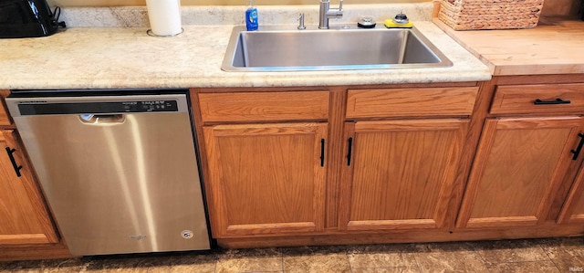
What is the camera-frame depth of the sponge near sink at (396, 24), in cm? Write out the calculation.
Edge pixels: (383, 23), (413, 23)
True span parallel to the image plane ≈ 13.1 cm
Span in pixels = 413 - 383 = 30 px
Focal length ≈ 380 px
Depth = focal length * true span / span in pixels = 380 * 13.1 / 30 = 165.9 cm
